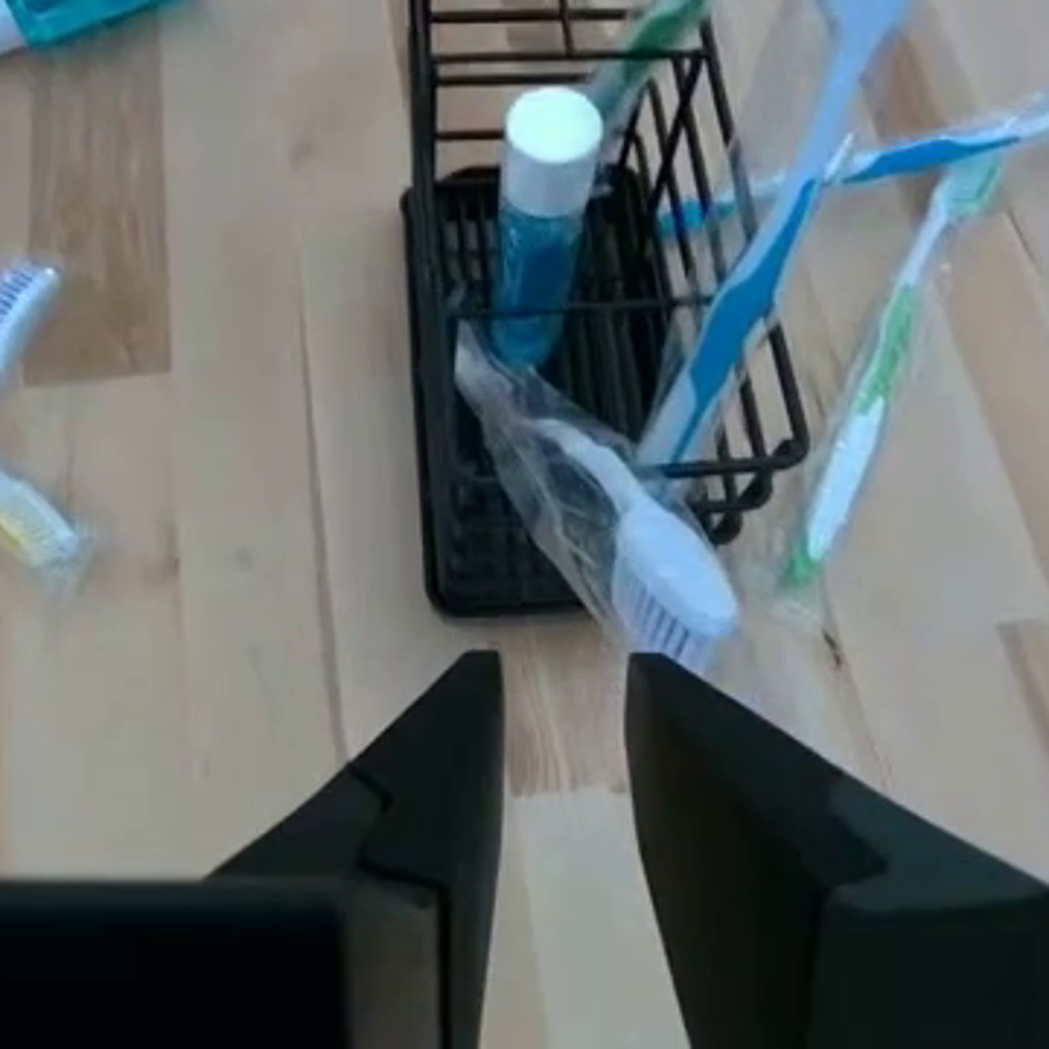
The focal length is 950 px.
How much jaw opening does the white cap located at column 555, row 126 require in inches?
0.8in.
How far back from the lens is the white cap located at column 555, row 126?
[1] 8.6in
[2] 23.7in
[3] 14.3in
1
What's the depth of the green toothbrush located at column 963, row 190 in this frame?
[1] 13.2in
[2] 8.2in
1
